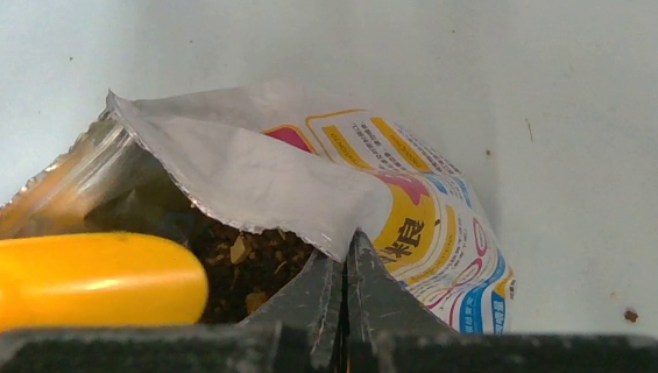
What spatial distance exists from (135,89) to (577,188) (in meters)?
0.49

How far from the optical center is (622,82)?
465mm

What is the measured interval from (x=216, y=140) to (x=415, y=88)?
38.6cm

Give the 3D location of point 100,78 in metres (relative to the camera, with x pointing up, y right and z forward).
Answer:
(0.130, -0.275, 0.613)

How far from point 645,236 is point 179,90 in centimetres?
48.8

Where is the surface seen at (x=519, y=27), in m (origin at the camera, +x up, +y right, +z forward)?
(0.167, 0.201, 0.517)

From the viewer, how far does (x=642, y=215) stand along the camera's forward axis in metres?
0.41

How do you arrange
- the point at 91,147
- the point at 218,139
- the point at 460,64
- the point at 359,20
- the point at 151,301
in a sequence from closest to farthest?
the point at 218,139 < the point at 91,147 < the point at 151,301 < the point at 460,64 < the point at 359,20

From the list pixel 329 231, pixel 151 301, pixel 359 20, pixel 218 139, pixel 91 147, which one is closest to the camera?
pixel 329 231

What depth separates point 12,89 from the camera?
0.64 meters

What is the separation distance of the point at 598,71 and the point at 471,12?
147 mm

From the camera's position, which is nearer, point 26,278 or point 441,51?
point 26,278

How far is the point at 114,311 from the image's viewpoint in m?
0.23

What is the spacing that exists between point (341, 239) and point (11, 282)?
0.15m

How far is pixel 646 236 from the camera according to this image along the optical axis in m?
0.40

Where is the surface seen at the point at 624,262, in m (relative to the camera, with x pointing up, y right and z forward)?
(-0.062, 0.239, 0.394)

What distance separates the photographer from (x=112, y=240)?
221mm

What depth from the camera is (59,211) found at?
216 mm

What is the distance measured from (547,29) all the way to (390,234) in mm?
436

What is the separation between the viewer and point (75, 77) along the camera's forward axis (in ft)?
2.05

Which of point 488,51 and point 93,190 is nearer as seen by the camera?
point 93,190

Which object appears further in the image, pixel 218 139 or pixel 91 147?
pixel 91 147

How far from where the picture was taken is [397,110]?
50.3cm
